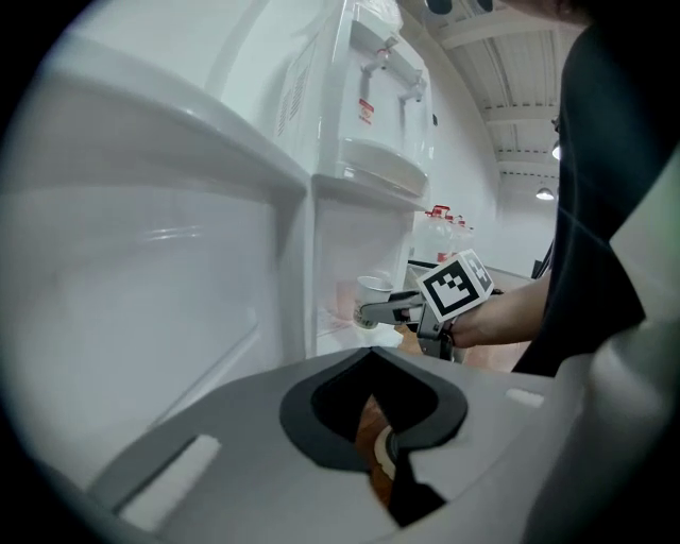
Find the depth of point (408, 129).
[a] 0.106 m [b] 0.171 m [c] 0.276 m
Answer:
[c]
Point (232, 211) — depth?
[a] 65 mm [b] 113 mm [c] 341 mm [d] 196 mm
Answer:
[b]
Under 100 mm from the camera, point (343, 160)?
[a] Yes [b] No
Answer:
[b]
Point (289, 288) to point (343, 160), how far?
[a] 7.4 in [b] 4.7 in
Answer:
[a]
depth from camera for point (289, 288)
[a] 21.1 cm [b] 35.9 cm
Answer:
[a]
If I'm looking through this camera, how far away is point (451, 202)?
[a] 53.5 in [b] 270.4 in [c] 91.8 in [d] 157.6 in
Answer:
[a]
